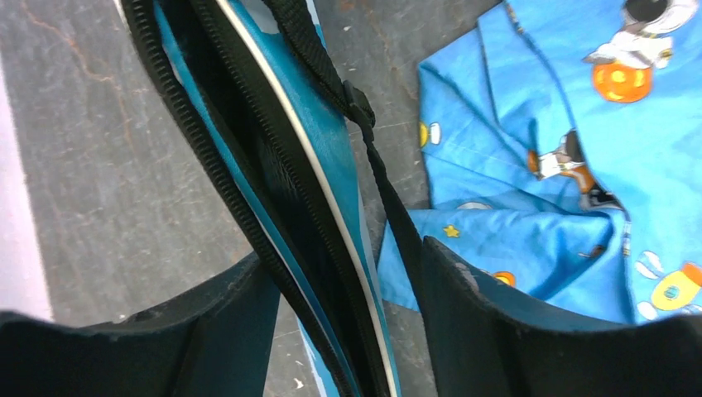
Taking depth into account, pixel (591, 283) and pixel (534, 57) are 15.8cm apart.
Along the camera's viewing axis, pixel (145, 198) is 38.2cm out.
Between pixel (272, 100) and pixel (534, 57), the one closer to the camera is pixel (272, 100).
